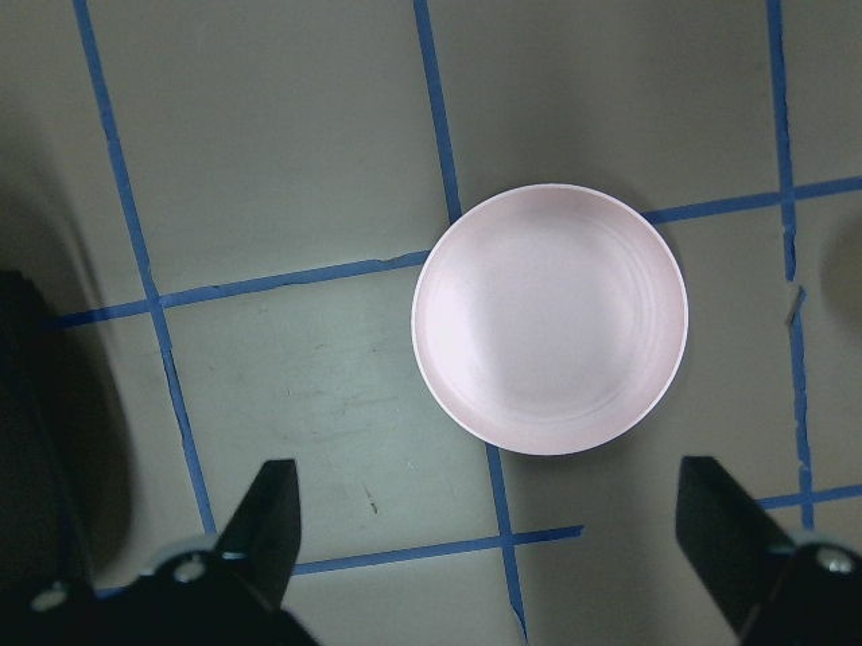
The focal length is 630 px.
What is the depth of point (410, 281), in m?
0.473
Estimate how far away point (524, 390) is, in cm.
48.0
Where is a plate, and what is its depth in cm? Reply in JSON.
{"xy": [548, 322], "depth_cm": 47.2}
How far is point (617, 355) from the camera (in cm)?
47.5
